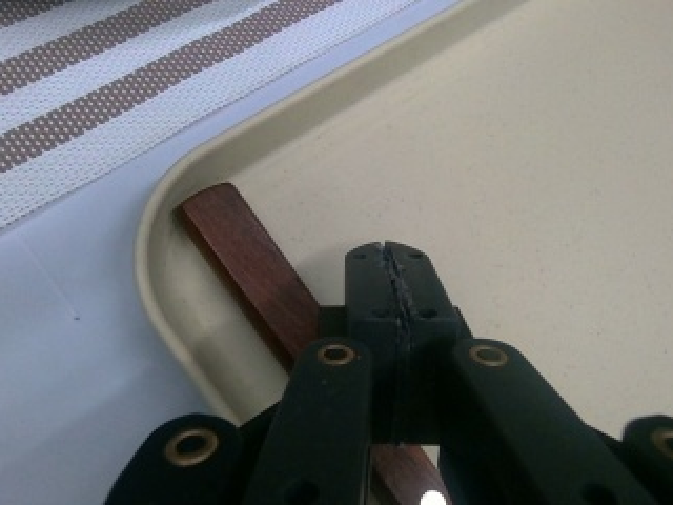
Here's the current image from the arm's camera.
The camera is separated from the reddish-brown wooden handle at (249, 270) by 0.107 meters.
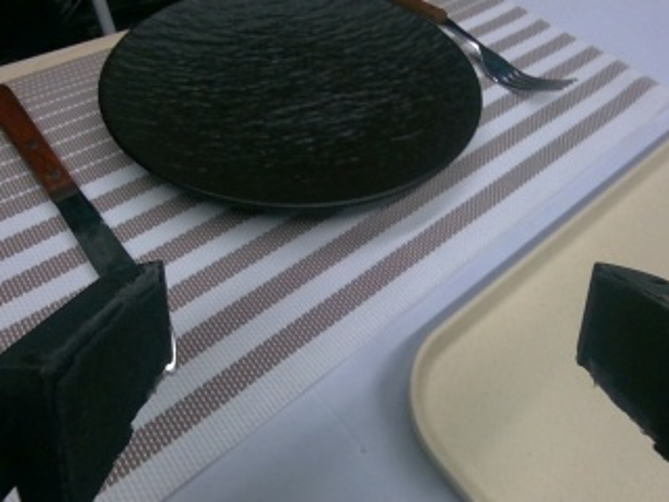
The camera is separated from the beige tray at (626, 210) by 0.236 meters.
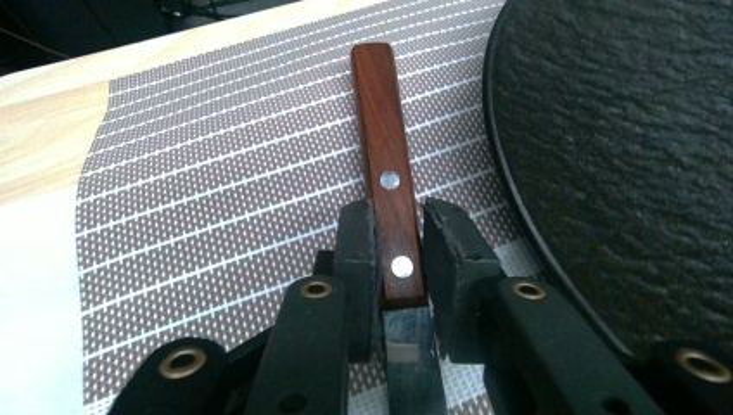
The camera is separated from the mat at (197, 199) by 0.121 meters.
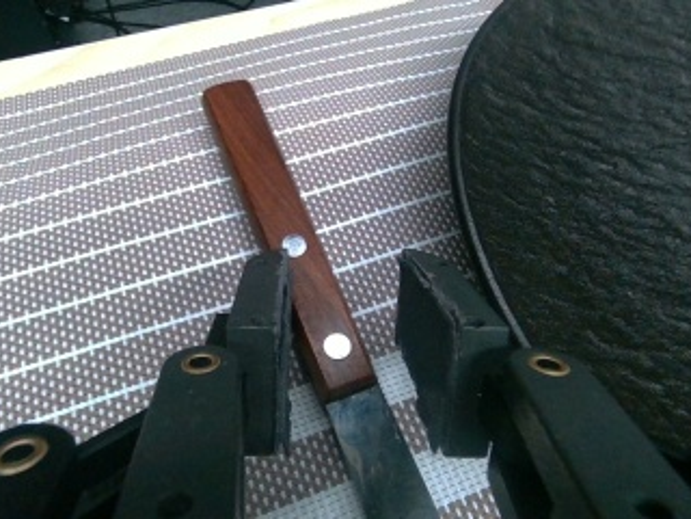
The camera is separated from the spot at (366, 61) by 0.175 meters.
